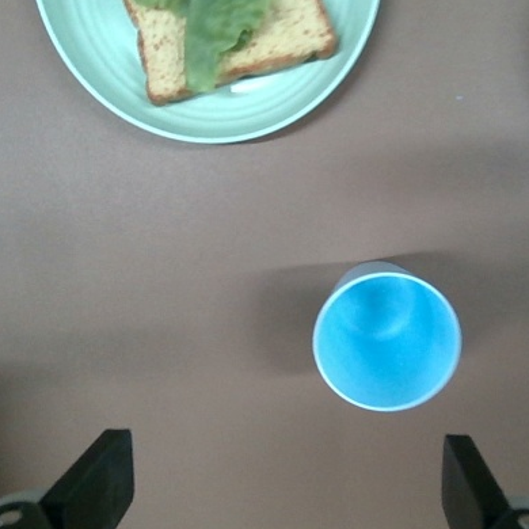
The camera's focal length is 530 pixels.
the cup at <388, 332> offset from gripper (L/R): 2.2 inches to the right.
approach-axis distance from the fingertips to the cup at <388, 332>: 7.7 inches.
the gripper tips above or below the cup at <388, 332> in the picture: Below.
